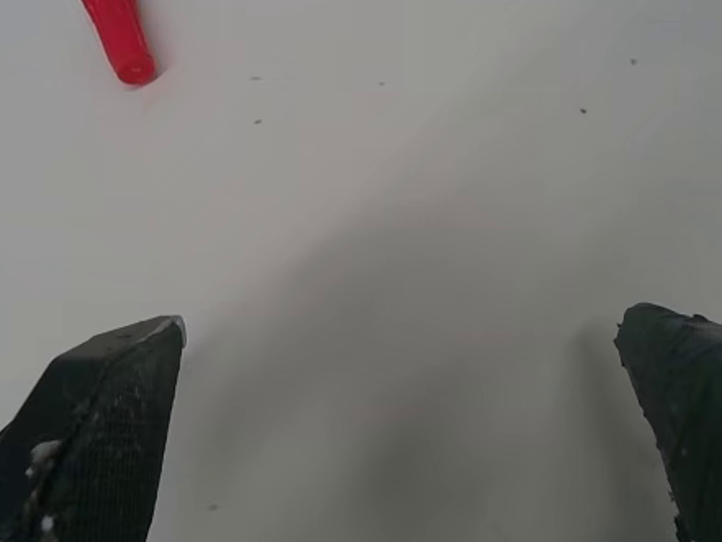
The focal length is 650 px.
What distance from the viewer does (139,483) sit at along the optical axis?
7.9 cm

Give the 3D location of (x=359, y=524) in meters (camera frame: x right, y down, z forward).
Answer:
(0.000, 0.044, 0.113)

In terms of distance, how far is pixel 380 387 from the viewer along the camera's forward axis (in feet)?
0.400

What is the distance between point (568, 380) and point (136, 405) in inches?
2.94

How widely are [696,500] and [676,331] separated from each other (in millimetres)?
22

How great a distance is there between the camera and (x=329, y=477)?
116 mm

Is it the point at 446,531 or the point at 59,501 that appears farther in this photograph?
the point at 446,531

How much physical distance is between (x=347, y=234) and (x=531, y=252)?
0.120ft

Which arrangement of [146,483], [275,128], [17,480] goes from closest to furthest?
[17,480] → [146,483] → [275,128]

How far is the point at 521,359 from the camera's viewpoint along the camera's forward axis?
0.119 m

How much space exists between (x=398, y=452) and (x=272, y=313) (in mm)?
37

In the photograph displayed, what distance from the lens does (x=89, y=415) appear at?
0.067 m

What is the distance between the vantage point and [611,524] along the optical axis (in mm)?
106

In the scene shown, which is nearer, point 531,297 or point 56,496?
point 56,496

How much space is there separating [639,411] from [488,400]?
0.026 meters

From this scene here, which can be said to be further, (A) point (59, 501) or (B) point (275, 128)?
(B) point (275, 128)

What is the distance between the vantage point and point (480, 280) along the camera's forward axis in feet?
0.412

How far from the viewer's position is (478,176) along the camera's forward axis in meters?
0.133

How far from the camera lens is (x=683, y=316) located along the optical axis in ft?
0.304

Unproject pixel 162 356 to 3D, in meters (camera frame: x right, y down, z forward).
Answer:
(-0.028, 0.012, 0.091)

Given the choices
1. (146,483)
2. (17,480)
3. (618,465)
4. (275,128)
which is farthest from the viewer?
(275,128)

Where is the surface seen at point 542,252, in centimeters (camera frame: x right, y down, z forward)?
(3.5, -0.3, 12.5)
